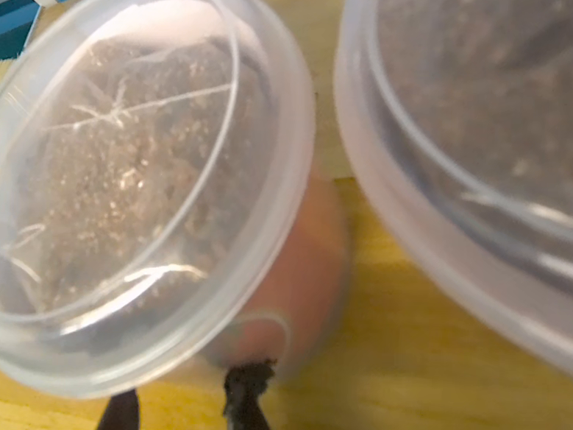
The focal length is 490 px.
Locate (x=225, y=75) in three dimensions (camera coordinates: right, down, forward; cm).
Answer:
(-1.1, -2.4, 8.7)

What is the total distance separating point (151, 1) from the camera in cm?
9.8

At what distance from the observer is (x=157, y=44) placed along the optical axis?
0.10 meters

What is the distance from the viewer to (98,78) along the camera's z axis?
0.10 m

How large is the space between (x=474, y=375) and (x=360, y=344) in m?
0.02

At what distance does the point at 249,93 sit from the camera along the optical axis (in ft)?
0.27

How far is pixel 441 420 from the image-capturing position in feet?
0.40

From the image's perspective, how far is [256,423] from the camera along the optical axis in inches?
3.57

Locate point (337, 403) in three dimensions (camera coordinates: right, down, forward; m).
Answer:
(0.010, 0.039, 0.128)

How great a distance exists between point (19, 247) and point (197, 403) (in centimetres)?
6.6

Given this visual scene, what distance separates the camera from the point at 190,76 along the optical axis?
92 millimetres

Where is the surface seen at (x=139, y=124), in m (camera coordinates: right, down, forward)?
(-0.029, -0.017, 0.093)

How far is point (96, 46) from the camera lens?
0.10m

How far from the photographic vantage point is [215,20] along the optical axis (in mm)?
91
